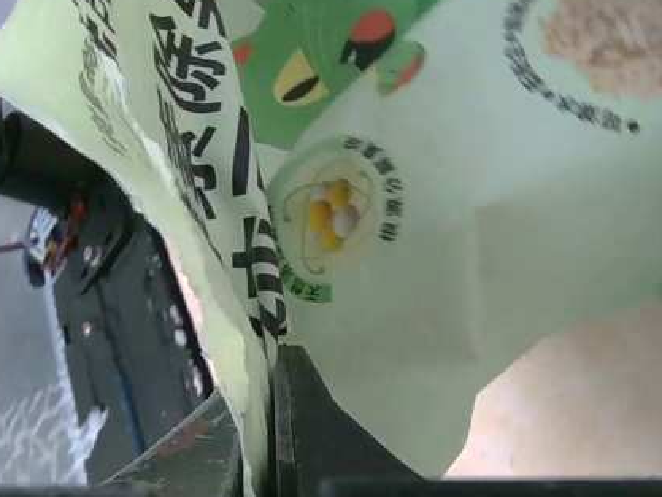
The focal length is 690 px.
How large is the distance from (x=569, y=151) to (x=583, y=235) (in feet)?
0.07

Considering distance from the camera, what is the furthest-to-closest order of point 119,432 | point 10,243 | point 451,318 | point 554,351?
point 10,243, point 119,432, point 554,351, point 451,318

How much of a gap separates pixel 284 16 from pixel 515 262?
11.2 centimetres

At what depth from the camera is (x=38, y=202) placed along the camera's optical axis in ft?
1.63

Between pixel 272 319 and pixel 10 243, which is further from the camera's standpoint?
pixel 10 243

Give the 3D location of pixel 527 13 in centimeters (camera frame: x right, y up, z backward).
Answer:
(5.0, 6.0, -17.8)

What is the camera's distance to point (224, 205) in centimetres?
12.8

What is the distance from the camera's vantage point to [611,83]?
0.562ft

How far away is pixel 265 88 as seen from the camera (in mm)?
219

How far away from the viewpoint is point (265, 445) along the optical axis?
0.338 ft

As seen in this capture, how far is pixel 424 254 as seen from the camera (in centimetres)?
16.4

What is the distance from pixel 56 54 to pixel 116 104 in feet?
0.05

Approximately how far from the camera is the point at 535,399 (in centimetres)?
23.3

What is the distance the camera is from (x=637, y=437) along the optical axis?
0.683 ft

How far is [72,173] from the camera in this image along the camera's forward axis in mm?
493

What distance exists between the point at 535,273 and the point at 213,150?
0.09 meters

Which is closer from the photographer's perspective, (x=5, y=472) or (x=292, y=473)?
(x=292, y=473)

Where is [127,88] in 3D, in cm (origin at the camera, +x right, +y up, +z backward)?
(-3.5, 2.7, -11.6)

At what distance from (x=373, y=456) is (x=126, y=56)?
3.16 inches

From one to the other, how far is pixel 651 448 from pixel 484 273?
0.09 meters

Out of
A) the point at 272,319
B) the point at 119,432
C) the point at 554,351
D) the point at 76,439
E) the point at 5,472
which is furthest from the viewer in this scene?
the point at 5,472

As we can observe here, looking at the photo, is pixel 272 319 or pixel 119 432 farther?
pixel 119 432

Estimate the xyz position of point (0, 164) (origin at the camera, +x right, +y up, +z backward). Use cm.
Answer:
(-22.1, 5.6, -44.8)
